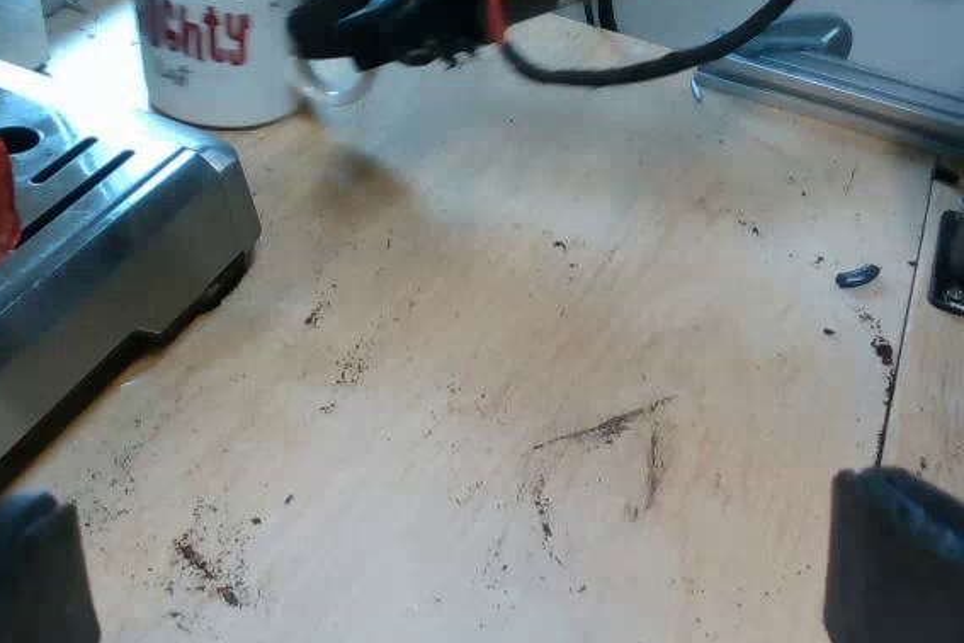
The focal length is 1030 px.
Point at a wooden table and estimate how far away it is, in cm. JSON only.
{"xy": [558, 409], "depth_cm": 37.8}
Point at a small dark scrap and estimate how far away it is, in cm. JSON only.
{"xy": [856, 276], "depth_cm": 45.8}
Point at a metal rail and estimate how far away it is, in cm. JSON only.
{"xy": [828, 84], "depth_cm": 56.5}
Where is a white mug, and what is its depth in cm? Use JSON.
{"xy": [216, 7], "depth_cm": 44.8}
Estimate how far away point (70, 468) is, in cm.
33.3
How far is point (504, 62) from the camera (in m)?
0.578
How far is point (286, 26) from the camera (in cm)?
47.5
